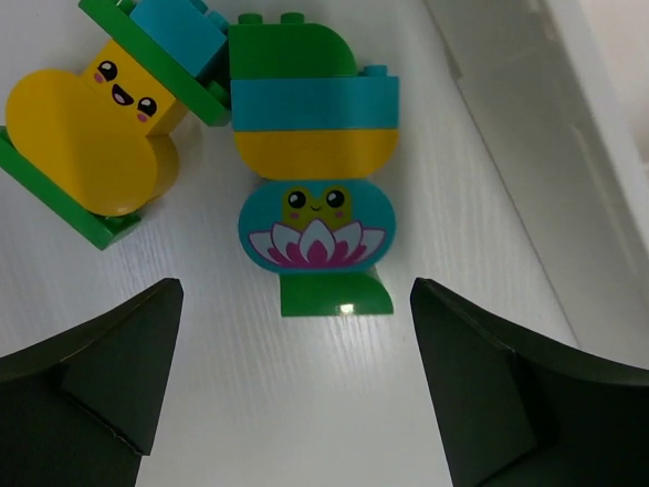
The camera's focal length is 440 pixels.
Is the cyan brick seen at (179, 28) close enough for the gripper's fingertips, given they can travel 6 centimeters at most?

No.

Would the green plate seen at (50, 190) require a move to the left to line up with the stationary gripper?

No.

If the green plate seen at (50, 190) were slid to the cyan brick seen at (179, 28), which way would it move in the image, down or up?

up

